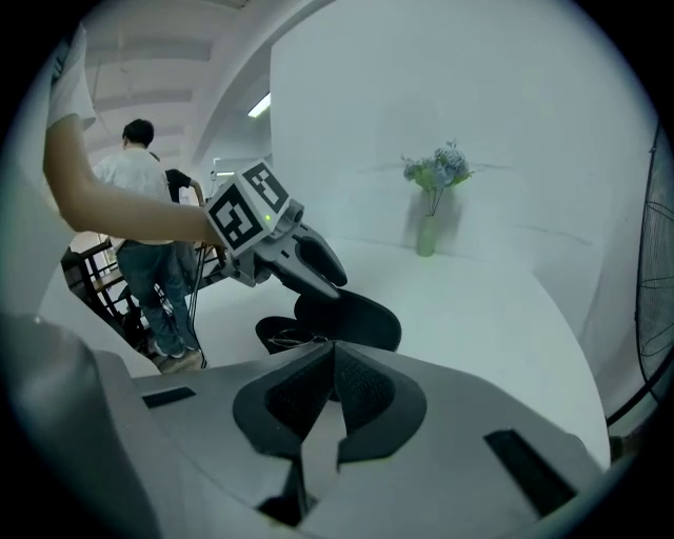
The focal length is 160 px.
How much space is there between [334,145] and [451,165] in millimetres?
480

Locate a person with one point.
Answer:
[138, 210]

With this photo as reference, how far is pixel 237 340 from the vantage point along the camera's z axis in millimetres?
205

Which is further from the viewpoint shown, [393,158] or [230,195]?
[393,158]

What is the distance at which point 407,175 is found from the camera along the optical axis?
36.5 cm

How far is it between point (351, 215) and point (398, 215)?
200 mm

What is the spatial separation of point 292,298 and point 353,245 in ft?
1.175

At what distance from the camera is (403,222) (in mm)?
521

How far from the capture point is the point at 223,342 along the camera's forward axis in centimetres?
19.8

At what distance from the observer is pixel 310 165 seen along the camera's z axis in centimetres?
68.0

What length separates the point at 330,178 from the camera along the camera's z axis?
64.1cm

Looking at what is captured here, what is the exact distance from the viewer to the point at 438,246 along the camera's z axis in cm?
46.9

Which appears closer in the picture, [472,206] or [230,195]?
[230,195]

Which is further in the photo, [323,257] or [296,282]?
[323,257]

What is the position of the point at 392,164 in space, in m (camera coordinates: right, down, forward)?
(0.188, -0.343, 0.471)

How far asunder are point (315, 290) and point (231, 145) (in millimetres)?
5025

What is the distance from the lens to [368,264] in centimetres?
44.1

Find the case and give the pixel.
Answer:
(358, 322)

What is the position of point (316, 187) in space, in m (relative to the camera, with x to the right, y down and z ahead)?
(-0.095, -0.369, 0.705)
